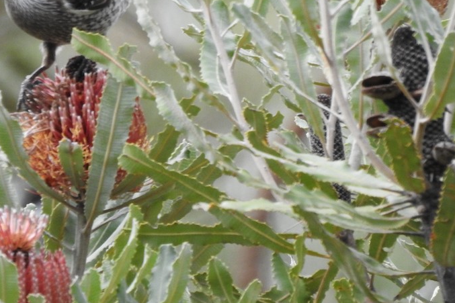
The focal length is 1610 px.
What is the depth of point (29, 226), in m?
1.165
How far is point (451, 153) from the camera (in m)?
1.051
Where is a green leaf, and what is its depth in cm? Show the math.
Position in the image: (202, 195)
Endpoints: (125, 150), (291, 250)
Apparent size = √((291 - 125)² + (250 - 150)²) = 194 px
Real size ≈ 13.6 cm
Distance from the camera = focal length × real size / apparent size = 1610 × 13.6 / 194 = 112.9 cm
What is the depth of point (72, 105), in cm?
124.8
